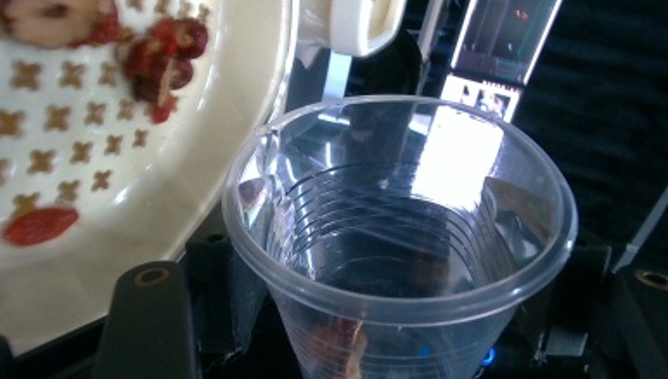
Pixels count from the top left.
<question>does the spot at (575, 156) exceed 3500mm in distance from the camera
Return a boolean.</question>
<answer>False</answer>
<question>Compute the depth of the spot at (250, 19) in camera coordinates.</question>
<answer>143mm or so.</answer>
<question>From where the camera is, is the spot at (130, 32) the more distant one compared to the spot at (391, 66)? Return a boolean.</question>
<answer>False</answer>
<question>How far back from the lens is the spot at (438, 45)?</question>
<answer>1999mm or so.</answer>
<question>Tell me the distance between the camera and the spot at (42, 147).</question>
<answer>92mm.</answer>
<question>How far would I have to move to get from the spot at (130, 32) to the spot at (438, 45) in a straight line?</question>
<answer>~2120mm</answer>
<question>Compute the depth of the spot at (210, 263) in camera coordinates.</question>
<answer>Close to 73mm.</answer>
